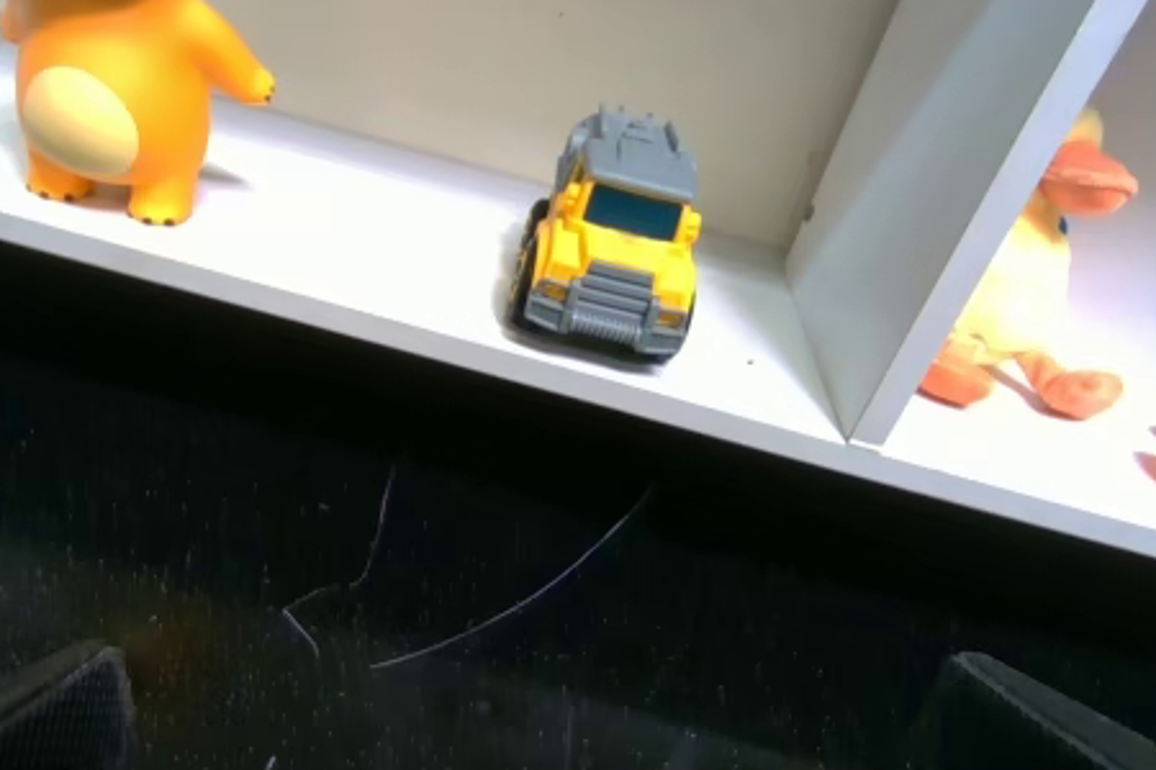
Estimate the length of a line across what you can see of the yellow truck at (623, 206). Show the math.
Actual size ≈ 7.9 cm
Edge pixels: (593, 339), (644, 116)
Size in the image = √((644 − 593)² + (339 − 116)²) = 229 px
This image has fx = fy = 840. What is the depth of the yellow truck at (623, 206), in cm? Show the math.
Depth = focal length × actual size ÷ size in the image = 840 × 7.9 ÷ 229 = 29.0 cm
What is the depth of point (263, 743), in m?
0.254
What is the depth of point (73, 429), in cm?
35.6
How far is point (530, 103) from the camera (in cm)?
43.2
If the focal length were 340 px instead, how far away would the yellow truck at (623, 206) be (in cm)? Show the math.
Depth = focal length × actual size ÷ size in the image = 340 × 7.9 ÷ 229 = 11.7 cm
